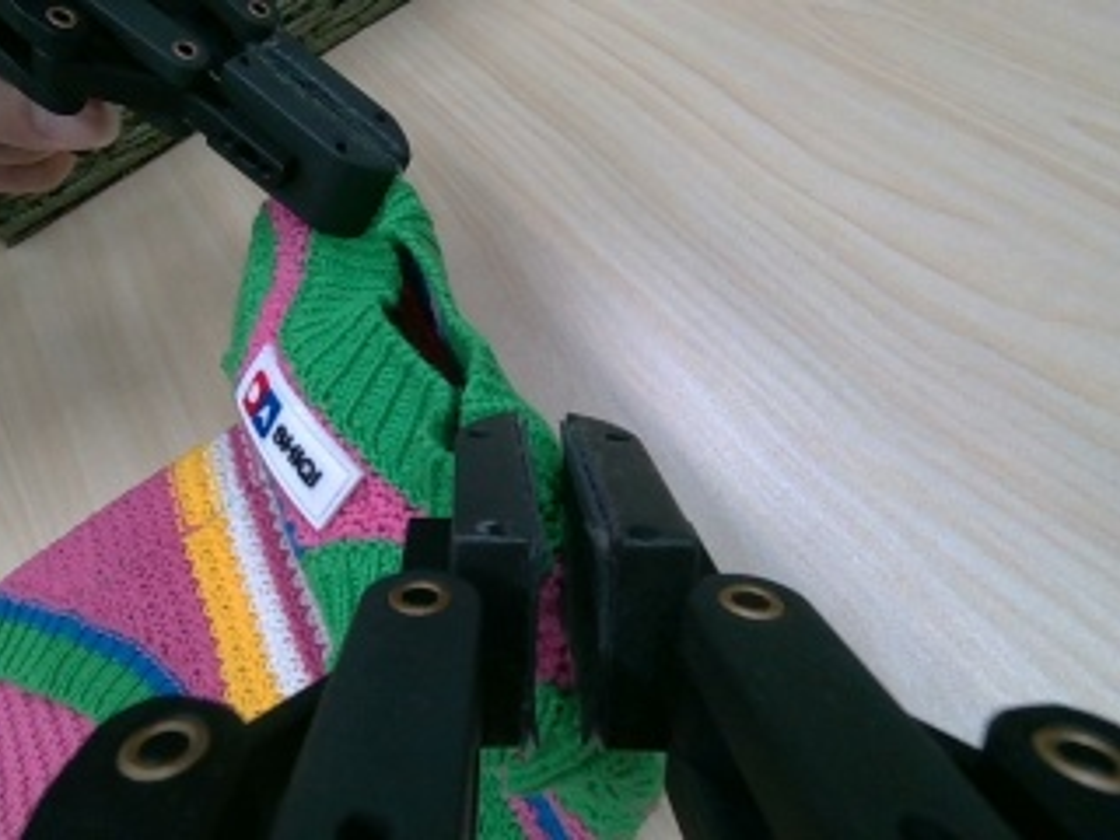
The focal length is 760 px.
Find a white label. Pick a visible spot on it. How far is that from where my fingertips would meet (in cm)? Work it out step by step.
Where the fingertips would meet: pixel (524, 464), depth ≈ 11.2 cm
White label: pixel (299, 435), depth ≈ 15.1 cm
Forward = object depth - fingertip depth = 15.1 - 11.2 = 3.9 cm
Right of the fingertips ≈ -4.2 cm
Down from the fingertips ≈ -0.3 cm
Total distance = sqrt(forward^2 + right^2 + down^2) = sqrt(3.9^2 + (-4.2)^2 + (-0.3)^2) = 5.7 cm
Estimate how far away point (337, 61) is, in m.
0.342
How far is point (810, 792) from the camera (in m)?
0.046
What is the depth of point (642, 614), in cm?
7.1
